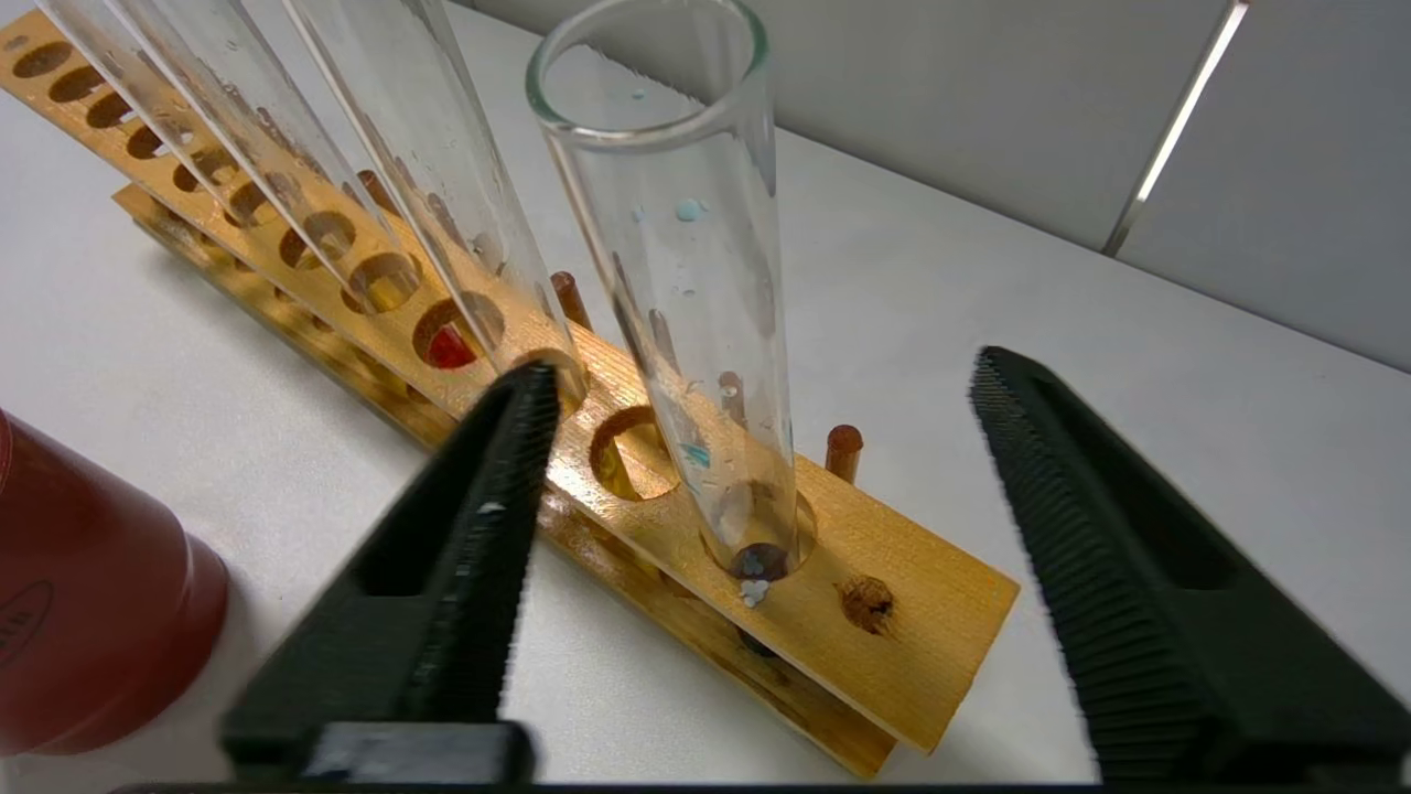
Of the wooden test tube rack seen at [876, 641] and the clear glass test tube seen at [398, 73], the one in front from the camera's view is the clear glass test tube.
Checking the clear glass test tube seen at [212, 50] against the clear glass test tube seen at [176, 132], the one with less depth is the clear glass test tube seen at [212, 50].
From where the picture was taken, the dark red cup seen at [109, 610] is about one hundred eighty-six millimetres away.
